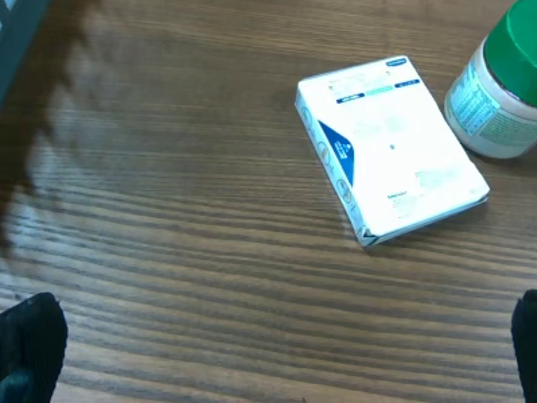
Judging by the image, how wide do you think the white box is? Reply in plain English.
8.2 centimeters or so.
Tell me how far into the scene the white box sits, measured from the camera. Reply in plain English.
25.2 centimeters.
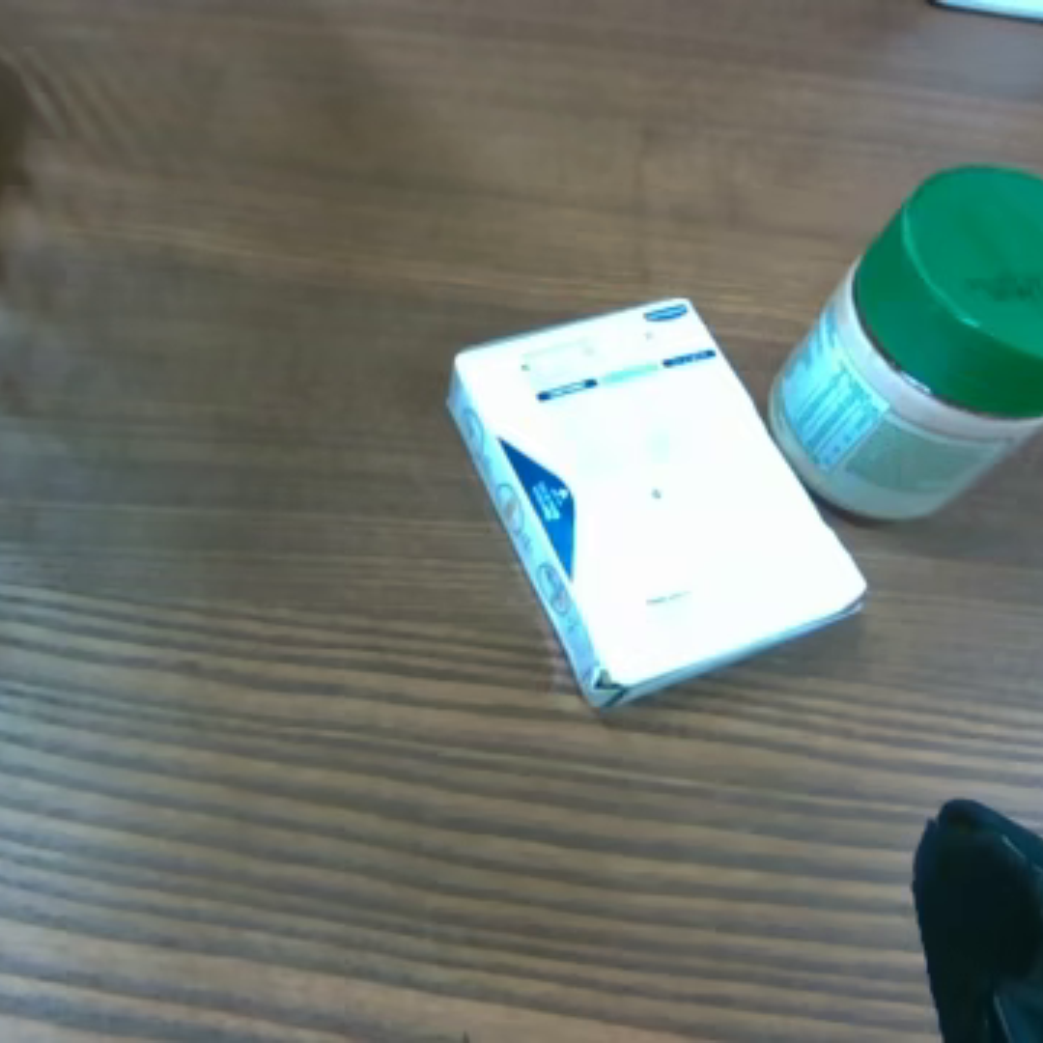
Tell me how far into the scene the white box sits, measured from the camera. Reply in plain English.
25.3 centimeters.
